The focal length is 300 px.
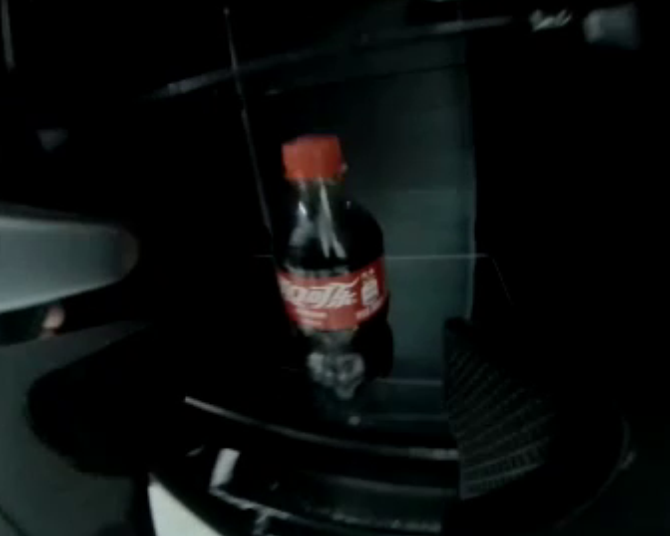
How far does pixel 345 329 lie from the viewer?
0.167m

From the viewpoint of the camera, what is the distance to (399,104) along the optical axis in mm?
284

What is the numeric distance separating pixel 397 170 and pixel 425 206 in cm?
5.3

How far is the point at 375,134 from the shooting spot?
30.8 cm

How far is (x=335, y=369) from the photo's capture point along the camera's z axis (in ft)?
0.620

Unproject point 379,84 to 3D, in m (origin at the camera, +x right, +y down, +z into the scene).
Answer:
(0.051, -0.190, 0.277)

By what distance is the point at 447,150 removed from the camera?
296 mm

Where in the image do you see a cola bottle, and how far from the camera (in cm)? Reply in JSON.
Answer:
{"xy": [328, 264], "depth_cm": 15.0}

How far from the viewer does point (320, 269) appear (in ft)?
0.494

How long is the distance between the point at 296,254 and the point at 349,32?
26.3cm

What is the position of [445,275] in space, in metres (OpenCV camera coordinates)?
(0.132, 0.013, 0.361)

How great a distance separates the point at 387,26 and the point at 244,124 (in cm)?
21.6

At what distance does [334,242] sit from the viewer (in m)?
0.150

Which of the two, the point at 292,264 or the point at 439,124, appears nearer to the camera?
the point at 292,264

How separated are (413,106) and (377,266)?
0.696 feet

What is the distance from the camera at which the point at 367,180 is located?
33.8 cm

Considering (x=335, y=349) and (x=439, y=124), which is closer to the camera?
(x=335, y=349)
